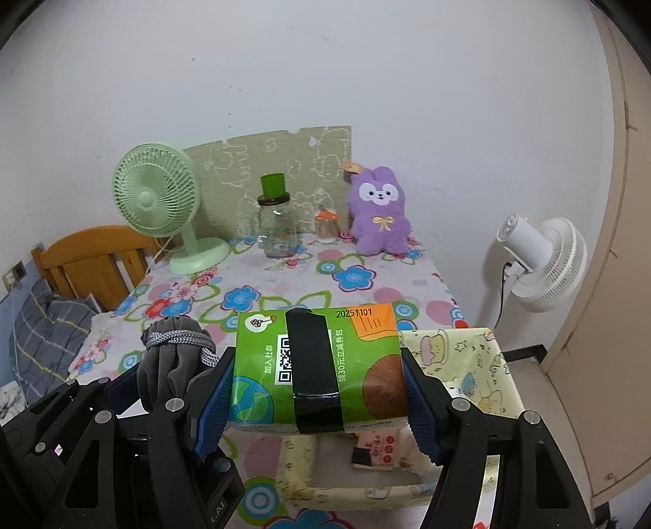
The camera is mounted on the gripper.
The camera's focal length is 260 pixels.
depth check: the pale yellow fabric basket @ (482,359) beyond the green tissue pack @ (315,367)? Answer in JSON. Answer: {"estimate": true}
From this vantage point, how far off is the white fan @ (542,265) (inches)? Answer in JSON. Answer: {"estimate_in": 20.8}
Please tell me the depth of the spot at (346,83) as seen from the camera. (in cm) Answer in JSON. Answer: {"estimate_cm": 53.1}
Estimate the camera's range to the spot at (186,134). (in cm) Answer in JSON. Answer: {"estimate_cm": 57.9}
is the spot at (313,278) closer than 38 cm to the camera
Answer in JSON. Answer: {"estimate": false}
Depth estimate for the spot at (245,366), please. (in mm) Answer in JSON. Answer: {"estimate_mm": 99}
